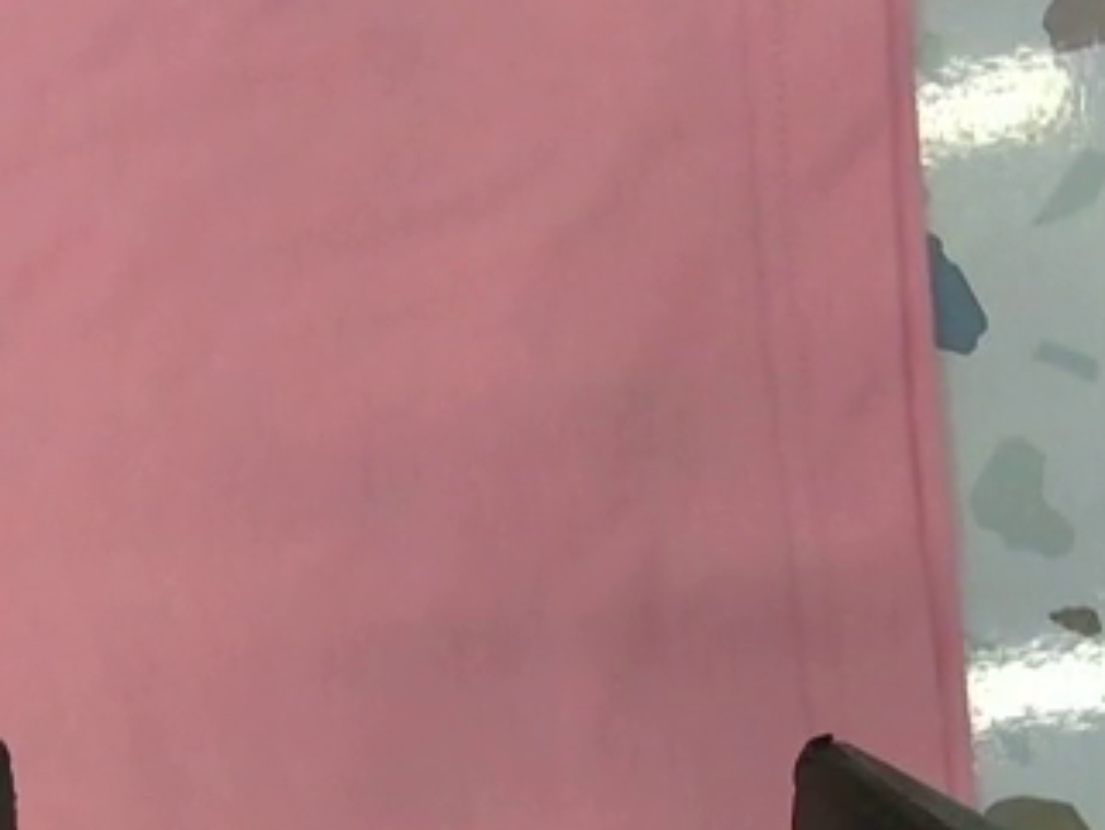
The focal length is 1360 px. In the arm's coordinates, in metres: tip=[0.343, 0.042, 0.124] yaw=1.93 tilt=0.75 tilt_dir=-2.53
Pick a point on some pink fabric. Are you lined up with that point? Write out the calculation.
Pink fabric: at (228, 284)
Where the gripper would land if lowered straight down: (544, 618)
Error right in the picture ≈ -0.061 m
Error up in the picture ≈ 0.062 m
Picture right, in the arm's axes = (cos(yaw), sin(yaw)) = (cos(1.93), sin(1.93)) = (-0.352, 0.936)
Picture up, in the arm's axes = (-sin(yaw), cos(yaw)) = (-0.936, -0.352)
Move = error right · picture right + error up · picture up = -0.061 · (-0.352, 0.936) + 0.062 · (-0.936, -0.352) = (-0.037, -0.079) m
New position = tip + move = (0.343, 0.042) + (-0.037, -0.079) = (0.306, -0.037) m
Distance to move = √((-0.037)² + (-0.079)²) = 0.087 m
Lined up (within 0.02 m)? 0.087 ≥ 0.02, so no
